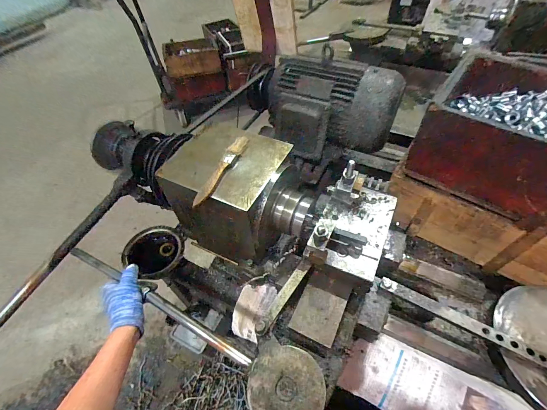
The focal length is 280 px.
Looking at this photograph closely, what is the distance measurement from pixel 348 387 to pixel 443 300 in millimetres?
230

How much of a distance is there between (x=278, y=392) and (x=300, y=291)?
0.144 meters

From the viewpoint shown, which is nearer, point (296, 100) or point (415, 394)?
point (415, 394)

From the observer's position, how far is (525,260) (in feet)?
1.794

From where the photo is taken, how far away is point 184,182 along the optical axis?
1.353 ft

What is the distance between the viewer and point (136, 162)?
0.536 m

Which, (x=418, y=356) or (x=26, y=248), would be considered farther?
(x=418, y=356)

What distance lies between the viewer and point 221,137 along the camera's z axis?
19.16 inches

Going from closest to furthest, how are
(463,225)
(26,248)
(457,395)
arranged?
(26,248)
(457,395)
(463,225)

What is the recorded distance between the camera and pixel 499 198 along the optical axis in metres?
0.495

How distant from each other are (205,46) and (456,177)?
2171mm

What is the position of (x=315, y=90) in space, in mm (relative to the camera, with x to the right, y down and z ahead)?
(95, -258, 625)

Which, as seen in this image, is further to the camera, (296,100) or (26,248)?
(296,100)

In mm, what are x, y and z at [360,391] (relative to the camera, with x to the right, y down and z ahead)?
(154, 333, 494)

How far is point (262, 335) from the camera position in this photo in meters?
0.399

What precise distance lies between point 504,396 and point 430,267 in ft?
0.739

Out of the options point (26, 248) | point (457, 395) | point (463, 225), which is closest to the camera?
point (26, 248)

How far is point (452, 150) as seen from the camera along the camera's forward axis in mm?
499

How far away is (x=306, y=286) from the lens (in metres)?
0.456

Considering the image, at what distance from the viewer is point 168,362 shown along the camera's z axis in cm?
118.5

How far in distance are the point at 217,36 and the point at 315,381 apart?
2.306 metres

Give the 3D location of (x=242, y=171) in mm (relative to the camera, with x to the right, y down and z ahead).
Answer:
(-48, -52, 430)

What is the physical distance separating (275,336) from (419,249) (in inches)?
17.46
